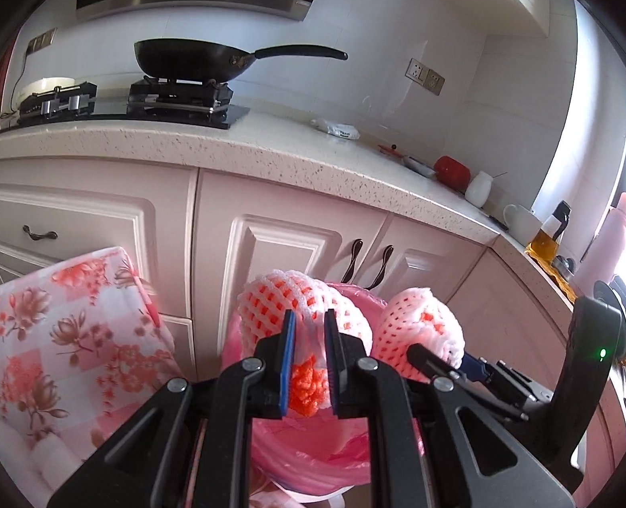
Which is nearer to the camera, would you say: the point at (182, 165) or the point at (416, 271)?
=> The point at (182, 165)
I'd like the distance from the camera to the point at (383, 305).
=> 31.4 centimetres
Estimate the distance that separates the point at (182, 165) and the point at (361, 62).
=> 76.2 centimetres
